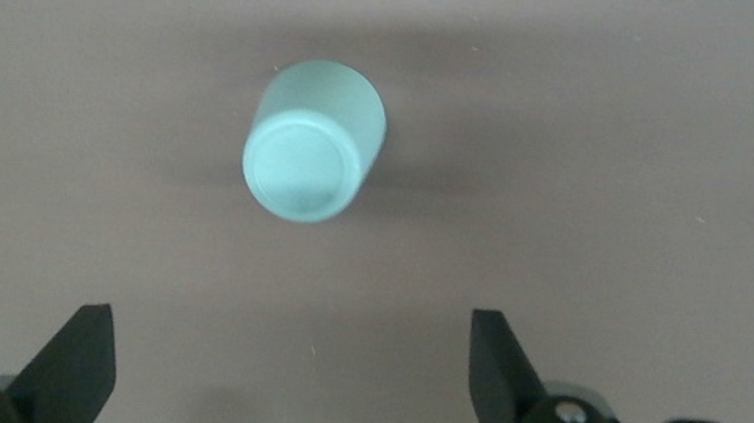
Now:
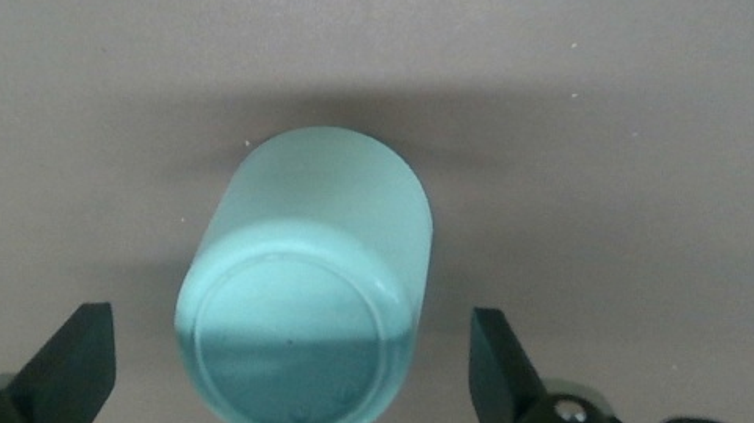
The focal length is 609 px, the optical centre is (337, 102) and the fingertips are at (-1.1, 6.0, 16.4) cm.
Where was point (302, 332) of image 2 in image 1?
[307, 167]
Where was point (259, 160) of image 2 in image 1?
[283, 79]
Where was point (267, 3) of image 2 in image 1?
out of view
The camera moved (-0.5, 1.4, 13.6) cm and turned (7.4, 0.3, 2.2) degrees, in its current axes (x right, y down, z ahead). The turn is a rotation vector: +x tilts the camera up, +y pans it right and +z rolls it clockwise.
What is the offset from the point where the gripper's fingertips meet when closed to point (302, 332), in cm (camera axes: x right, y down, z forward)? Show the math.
Match in image 1: (307, 167)
Lens distortion: small
Corrected for the turn = (307, 167) rotated by (-7.4, -0.3, -2.2) degrees = (307, 249)
Parallax in y = 249 - 332 = -83 px
Pixels from centre = 249 - 102 = 147 px
Depth = (focal length * move down - pixels from centre * move ahead) / parallax = (609 * 1.4 - 147 * 13.6) / (-83) = (852.6 - 1999.2) / (-83) = -1146.6 / (-83) = 13.8 cm
Right of the camera = (x - centre x) * depth / focal length = (302 - 337) * 13.8 / 609 = -0.8 cm
Down from the camera = (y - centre y) * depth / focal length = (332 - 102) * 13.8 / 609 = 5.2 cm
From the fingertips = (right, down, depth) - fingertips = (-0.8, 5.2, 13.8) - (-1.1, 6.0, 16.4) = (0.3, -0.8, -2.6) cm
If I closed now, would that point be between the fingertips? yes
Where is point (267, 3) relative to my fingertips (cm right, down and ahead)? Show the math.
Match in image 1: out of view, so can't triangulate
Estimated depth ≈ 21.3 cm
Right of the camera = (x - centre x) * depth / focal length = (267 - 337) * 21.3 / 609 = -2.4 cm
Down from the camera = (y - centre y) * depth / focal length = (3 - 102) * 21.3 / 609 = -3.5 cm
From the fingertips = (right, down, depth) - fingertips = (-2.4, -3.5, 21.3) - (-1.1, 6.0, 16.4) = (-1.3, -9.5, 4.9) cm
If I closed now, would that point be between the fingertips? no
